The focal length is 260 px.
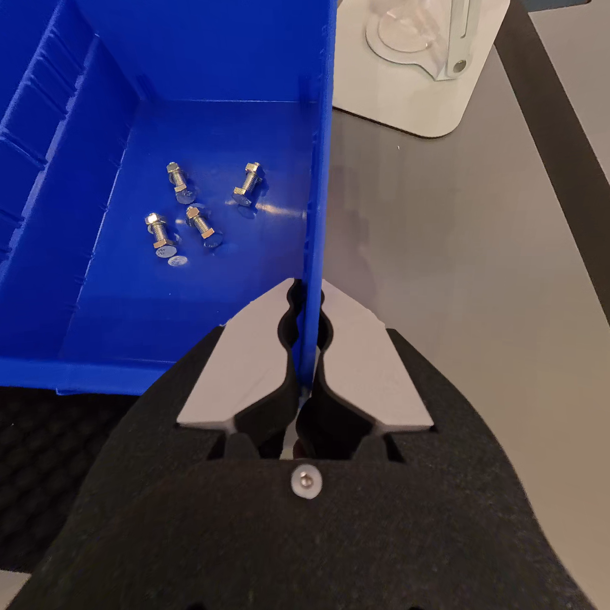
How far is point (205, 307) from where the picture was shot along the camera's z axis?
0.20 metres

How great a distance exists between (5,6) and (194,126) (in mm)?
120

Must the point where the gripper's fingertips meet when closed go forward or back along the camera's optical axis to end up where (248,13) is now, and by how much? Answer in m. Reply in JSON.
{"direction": "forward", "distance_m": 0.053}

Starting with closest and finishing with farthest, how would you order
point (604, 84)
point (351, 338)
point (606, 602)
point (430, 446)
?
point (430, 446)
point (351, 338)
point (606, 602)
point (604, 84)

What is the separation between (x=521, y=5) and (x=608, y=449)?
43.9cm

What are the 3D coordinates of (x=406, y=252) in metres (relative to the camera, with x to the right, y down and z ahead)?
(0.086, -0.044, 0.217)

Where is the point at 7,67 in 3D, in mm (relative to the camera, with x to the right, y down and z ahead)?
(-186, -149, 160)

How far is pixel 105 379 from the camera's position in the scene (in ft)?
0.43

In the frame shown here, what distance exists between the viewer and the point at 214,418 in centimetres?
6.4

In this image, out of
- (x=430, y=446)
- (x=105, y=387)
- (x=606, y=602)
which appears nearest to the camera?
(x=430, y=446)

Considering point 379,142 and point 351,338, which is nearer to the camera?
point 351,338

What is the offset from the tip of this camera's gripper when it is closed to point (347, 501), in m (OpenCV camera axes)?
(0.007, 0.047, -0.096)

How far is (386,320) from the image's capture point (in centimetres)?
20.4

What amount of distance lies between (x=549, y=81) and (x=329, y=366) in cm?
38.0

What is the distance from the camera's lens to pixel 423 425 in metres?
0.06

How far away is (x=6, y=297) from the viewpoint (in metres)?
0.16

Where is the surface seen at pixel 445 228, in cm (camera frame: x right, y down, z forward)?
(12.1, -6.6, 22.1)

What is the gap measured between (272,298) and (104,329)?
0.17 meters

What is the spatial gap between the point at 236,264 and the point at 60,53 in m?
0.20

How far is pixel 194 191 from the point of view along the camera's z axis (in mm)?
229

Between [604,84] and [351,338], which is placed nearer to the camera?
[351,338]

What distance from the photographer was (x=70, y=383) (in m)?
0.13

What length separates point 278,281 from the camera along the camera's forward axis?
0.21 metres

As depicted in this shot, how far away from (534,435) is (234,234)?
0.889 feet

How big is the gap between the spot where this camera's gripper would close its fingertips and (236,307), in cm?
8.2

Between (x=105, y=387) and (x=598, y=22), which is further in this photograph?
(x=598, y=22)

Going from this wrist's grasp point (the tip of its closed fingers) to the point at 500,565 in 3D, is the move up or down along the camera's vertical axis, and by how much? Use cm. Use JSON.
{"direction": "down", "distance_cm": 5.2}
